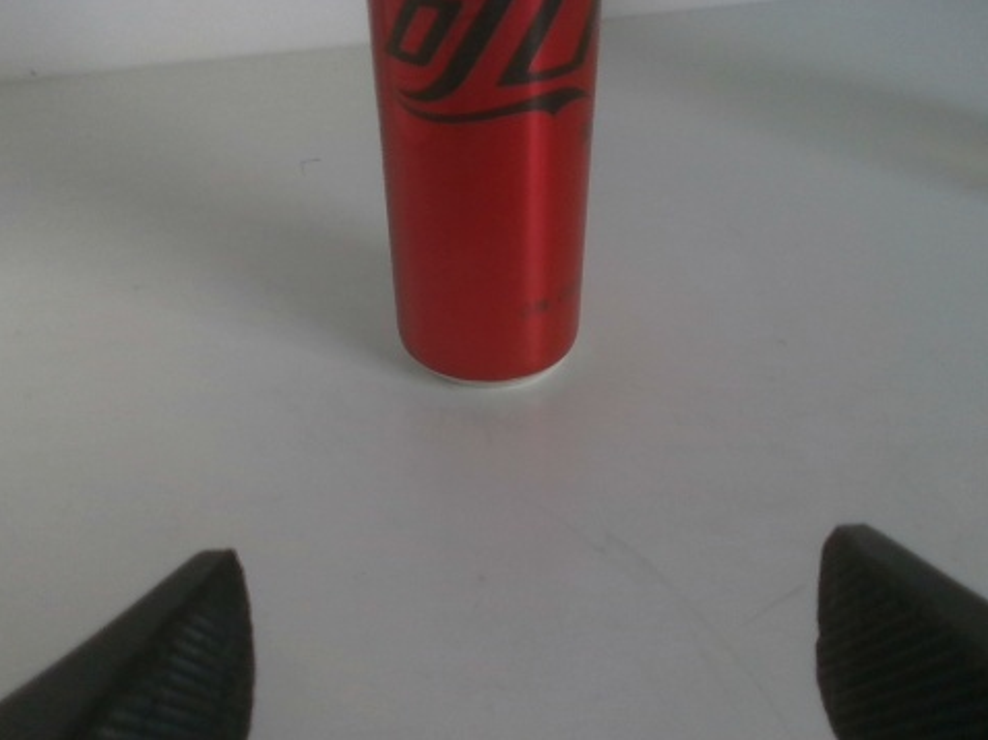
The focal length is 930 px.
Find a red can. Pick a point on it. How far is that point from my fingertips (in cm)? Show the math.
Where the fingertips would meet: at (539, 611), depth ≈ 11.9 cm
Red can: at (482, 56), depth ≈ 21.2 cm
Ahead = object depth − fingertip depth = 21.2 − 11.9 = 9.3 cm
Right of the fingertips ≈ -1.0 cm
Down from the fingertips ≈ -10.1 cm
Total distance = √(ahead² + right² + down²) = √(9.3² + (-1.0)² + (-10.1)²) = 13.8 cm
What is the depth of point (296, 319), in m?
0.31
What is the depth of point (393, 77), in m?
0.23
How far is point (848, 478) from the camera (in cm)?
25.5
